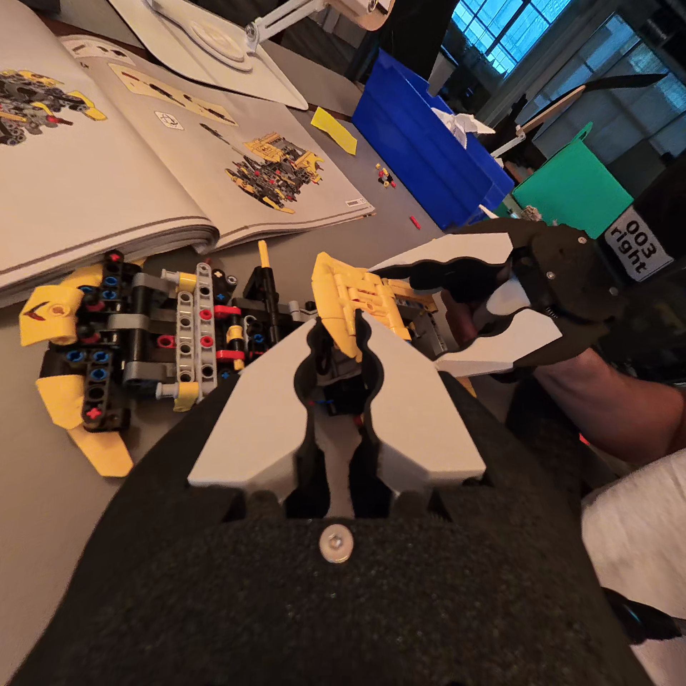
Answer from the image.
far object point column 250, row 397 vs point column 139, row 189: point column 139, row 189
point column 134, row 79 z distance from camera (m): 0.224
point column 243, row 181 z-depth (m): 0.250
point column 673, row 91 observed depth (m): 4.336
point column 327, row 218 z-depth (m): 0.315
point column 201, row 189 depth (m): 0.213
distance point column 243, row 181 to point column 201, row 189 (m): 0.050
